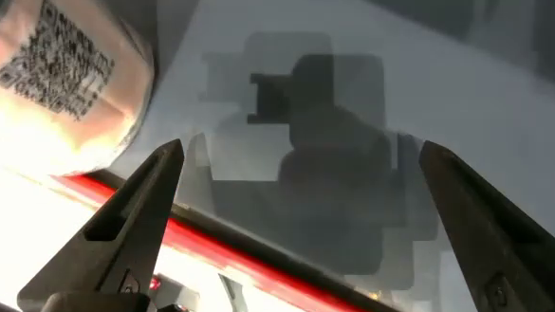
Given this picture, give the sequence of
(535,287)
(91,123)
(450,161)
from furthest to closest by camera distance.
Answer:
(91,123), (450,161), (535,287)

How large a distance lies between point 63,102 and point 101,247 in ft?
0.28

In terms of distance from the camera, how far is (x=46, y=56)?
11.2 centimetres

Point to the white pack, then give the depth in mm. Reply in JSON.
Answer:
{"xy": [51, 76], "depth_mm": 117}

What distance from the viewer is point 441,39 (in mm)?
164

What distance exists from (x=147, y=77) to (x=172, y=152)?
85mm

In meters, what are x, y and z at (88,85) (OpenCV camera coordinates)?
(-0.082, -0.031, 0.137)

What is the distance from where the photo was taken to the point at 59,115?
0.428 feet

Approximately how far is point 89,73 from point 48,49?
0.02 metres

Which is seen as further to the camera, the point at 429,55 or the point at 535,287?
the point at 429,55

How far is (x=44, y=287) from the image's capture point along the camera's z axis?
6.3 centimetres

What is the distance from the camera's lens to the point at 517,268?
6.9 cm

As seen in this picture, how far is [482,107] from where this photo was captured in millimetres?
157

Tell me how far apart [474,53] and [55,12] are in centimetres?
18.8

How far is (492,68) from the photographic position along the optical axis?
0.528 feet

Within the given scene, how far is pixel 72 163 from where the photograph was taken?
0.16 metres

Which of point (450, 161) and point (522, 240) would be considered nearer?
point (522, 240)

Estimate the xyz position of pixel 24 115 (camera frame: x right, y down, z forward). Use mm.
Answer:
(-95, -15, 117)
